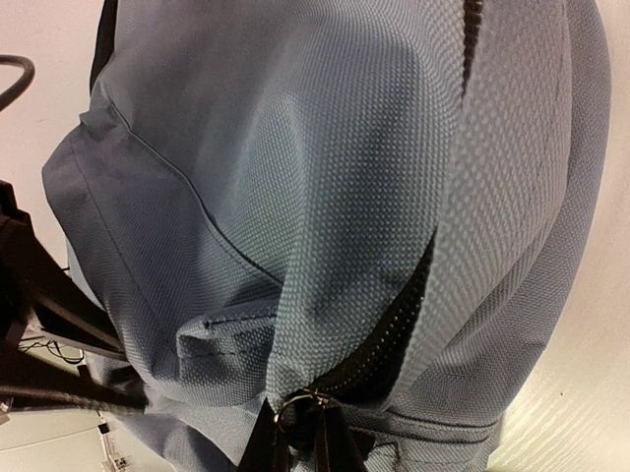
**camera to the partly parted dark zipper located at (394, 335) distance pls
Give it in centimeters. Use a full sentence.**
Measured from the camera, the partly parted dark zipper located at (394, 335) is 7.0 centimeters away.

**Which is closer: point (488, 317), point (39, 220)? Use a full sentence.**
Of point (488, 317) and point (39, 220), the lower depth value goes to point (488, 317).

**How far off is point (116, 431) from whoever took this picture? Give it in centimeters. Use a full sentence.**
The distance from the camera to point (116, 431) comes out to 61.7 centimeters.

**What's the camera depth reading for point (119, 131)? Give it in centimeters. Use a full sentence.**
The z-distance from the camera to point (119, 131) is 18.1 centimeters.

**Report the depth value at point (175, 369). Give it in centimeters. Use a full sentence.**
Point (175, 369) sits 8.9 centimeters from the camera.

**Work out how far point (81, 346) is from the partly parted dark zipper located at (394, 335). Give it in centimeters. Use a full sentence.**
The distance from point (81, 346) to the partly parted dark zipper located at (394, 335) is 11.4 centimeters.

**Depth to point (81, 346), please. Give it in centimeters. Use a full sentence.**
Point (81, 346) appears at a camera distance of 10.6 centimeters.

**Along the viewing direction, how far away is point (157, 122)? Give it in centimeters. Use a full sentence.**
In camera coordinates, point (157, 122) has a depth of 16.5 centimeters.

